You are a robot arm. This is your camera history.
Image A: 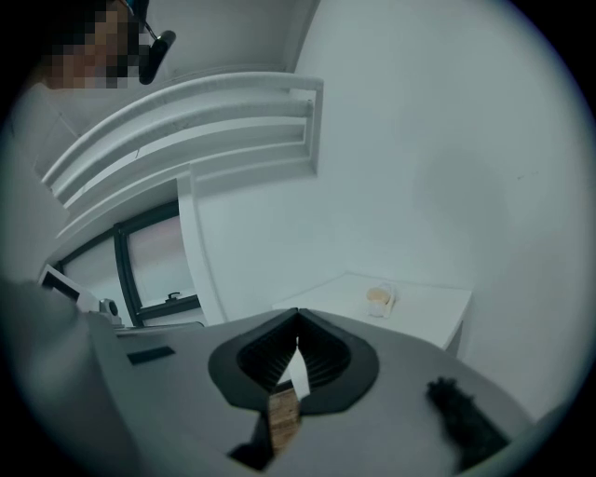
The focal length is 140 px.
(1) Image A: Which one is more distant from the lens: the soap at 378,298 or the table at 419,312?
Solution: The soap is the more distant one.
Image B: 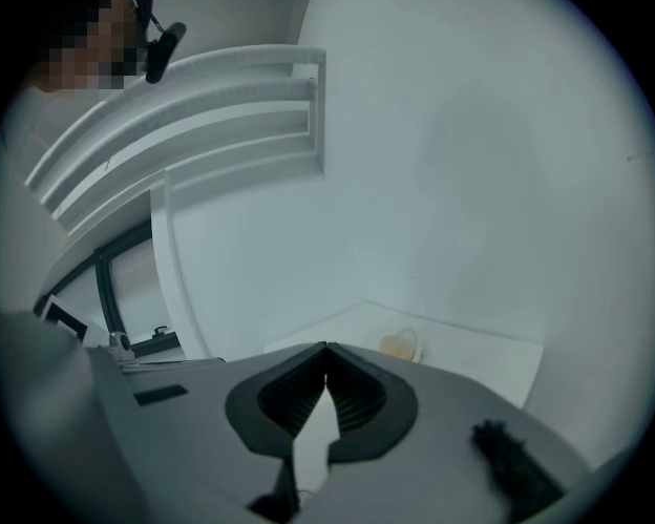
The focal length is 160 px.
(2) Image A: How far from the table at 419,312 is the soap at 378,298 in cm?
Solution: That's roughly 15.0 cm.
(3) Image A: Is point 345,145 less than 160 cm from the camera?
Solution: yes
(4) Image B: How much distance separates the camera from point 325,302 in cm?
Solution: About 84.0 cm.
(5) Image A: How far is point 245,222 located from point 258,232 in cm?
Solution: Somewhere around 11.1 cm.
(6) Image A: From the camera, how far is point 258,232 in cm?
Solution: It's 90.9 cm away.
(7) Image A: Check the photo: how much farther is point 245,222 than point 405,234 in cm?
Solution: It's 38.5 cm deeper.
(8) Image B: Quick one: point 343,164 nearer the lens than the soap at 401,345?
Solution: no
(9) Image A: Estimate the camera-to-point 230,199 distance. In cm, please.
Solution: Maybe 89.1 cm.
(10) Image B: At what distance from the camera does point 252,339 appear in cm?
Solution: The camera is 70.5 cm from point 252,339.
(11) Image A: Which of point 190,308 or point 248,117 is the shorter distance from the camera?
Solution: Point 248,117 is closer to the camera.
